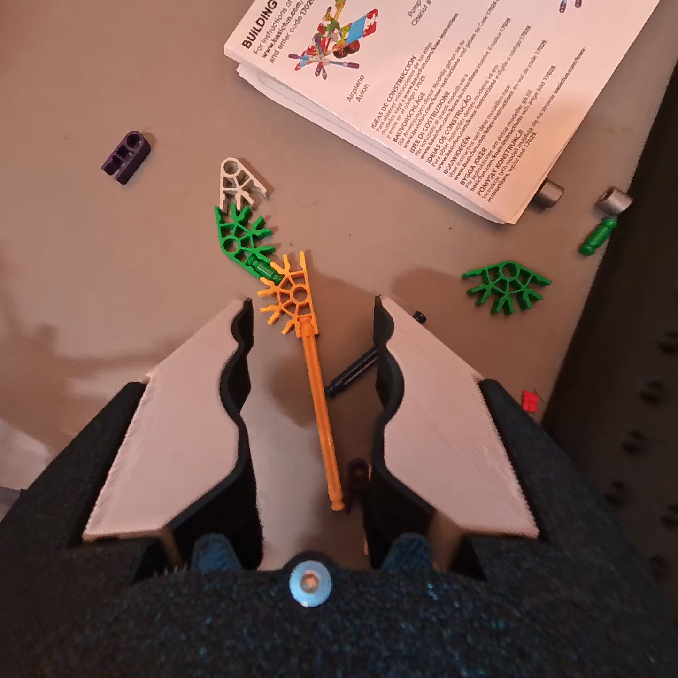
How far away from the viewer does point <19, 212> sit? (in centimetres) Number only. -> 16.9
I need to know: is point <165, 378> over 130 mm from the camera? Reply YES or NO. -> NO
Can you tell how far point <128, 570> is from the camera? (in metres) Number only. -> 0.054
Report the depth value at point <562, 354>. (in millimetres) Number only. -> 177
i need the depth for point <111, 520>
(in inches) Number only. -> 2.4
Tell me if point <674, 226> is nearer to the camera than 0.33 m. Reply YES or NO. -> YES
